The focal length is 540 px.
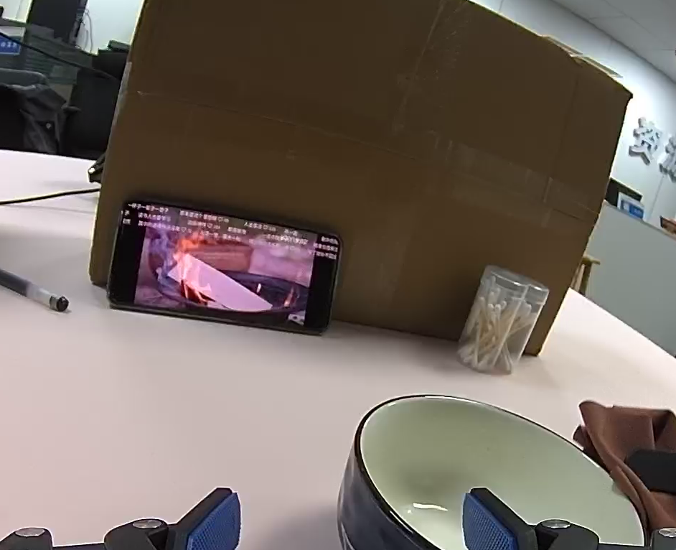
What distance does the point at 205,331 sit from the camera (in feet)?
1.15

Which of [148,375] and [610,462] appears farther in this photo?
[148,375]

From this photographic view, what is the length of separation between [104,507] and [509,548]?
0.494ft

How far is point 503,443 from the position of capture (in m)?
0.20

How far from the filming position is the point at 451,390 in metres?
0.37

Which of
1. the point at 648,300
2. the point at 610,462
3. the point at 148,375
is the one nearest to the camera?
the point at 610,462

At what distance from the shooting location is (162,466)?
208 mm

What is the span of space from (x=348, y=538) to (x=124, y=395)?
158 mm

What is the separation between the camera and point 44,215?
509 mm

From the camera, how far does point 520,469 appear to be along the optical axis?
19.2 cm

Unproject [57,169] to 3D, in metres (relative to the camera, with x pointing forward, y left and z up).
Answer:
(0.744, 0.433, 0.179)

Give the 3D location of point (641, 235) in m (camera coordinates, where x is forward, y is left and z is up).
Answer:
(2.983, -1.888, 0.314)

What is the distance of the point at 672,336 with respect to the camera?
3055mm

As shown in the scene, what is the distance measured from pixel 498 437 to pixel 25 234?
0.45m

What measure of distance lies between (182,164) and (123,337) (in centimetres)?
12.9

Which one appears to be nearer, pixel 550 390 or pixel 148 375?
pixel 148 375

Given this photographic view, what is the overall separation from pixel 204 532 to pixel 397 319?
0.36 m

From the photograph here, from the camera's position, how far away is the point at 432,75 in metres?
0.39

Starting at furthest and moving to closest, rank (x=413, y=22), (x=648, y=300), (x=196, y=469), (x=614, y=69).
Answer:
(x=614, y=69)
(x=648, y=300)
(x=413, y=22)
(x=196, y=469)

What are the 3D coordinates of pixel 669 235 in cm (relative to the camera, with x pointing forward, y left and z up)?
(297.5, -211.1, 34.0)

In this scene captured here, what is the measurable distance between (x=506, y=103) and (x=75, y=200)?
19.29 inches

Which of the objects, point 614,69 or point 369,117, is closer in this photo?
point 369,117

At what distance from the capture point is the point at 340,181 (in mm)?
398
